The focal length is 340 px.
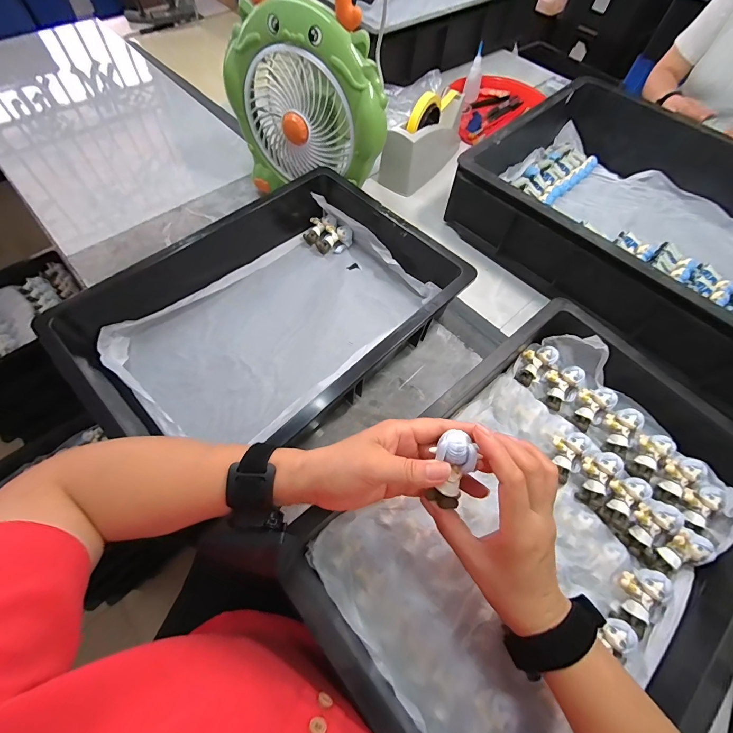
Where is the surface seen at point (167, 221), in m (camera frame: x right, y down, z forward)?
(-0.349, -0.254, 0.598)

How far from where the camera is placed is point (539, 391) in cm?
44.6

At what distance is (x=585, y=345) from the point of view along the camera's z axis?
0.425 metres

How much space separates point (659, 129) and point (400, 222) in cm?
50.0

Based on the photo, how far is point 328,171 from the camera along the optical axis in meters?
0.513

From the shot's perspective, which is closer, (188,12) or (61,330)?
(61,330)

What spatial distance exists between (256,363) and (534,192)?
0.569m

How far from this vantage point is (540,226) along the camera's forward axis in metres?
0.483

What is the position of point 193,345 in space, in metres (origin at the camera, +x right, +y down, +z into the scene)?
(-0.242, -0.030, 0.477)

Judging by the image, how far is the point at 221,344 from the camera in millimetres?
478

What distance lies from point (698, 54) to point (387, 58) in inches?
28.50

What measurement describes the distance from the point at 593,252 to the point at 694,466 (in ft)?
0.919

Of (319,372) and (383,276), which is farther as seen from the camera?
(383,276)

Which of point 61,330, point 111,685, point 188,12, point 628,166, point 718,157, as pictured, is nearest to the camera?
point 111,685

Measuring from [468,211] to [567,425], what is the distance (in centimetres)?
35.6

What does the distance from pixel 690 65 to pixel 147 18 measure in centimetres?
139.2

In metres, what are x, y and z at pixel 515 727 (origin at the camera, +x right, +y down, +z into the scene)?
(0.127, 0.308, 0.290)

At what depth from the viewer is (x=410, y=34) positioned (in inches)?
27.56

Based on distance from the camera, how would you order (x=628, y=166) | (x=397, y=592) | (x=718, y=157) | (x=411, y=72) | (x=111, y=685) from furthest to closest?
(x=411, y=72) → (x=628, y=166) → (x=718, y=157) → (x=397, y=592) → (x=111, y=685)

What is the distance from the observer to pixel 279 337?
19.09 inches

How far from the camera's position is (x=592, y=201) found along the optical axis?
2.063 feet

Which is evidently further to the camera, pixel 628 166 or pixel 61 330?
pixel 628 166

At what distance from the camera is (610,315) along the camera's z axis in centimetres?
49.1
